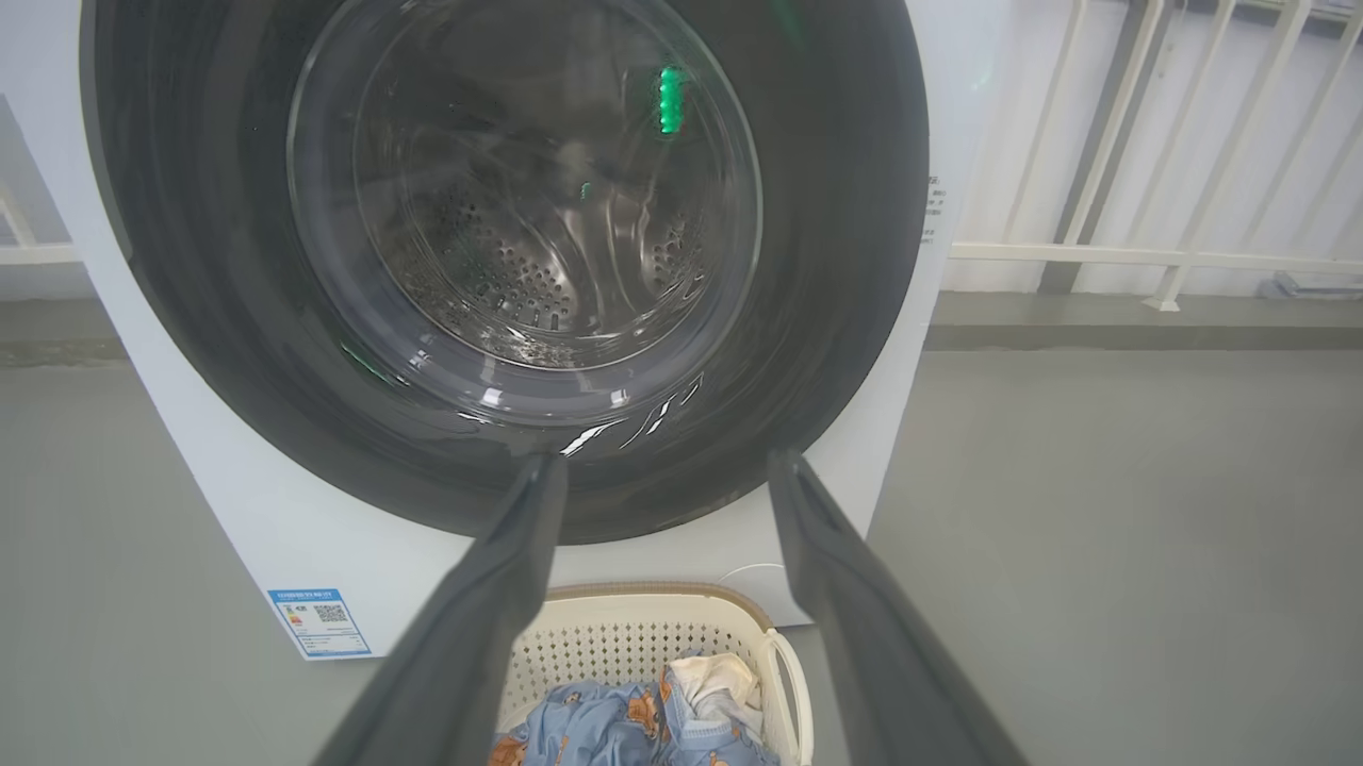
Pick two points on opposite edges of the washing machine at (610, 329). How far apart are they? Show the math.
Physical size ~ 55.4 cm
Opposite edges: (118, 329), (925, 329)
Apparent size = 925 - 118 = 807 px
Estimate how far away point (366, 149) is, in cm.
32.4
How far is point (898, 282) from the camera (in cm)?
31.5
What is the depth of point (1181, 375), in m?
1.067
